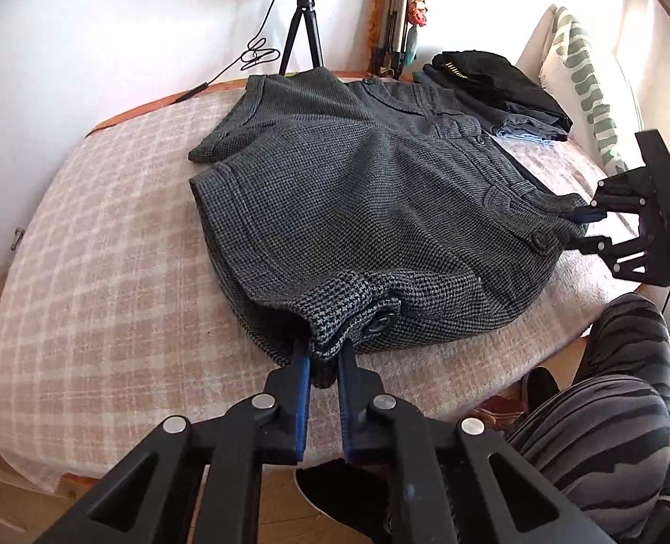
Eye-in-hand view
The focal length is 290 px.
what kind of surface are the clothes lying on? they're on a surface covered with a pale checked cloth.
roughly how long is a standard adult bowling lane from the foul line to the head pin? it's 60 feet, or about 18.3 metres.
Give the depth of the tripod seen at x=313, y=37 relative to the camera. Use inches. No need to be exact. About 15 inches.
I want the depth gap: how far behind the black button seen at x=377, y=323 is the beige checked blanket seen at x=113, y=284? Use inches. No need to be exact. 2 inches more distance.
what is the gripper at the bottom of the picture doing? it's pinching the edge of a dark grey woven garment.
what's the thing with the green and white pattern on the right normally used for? resting or leaning on
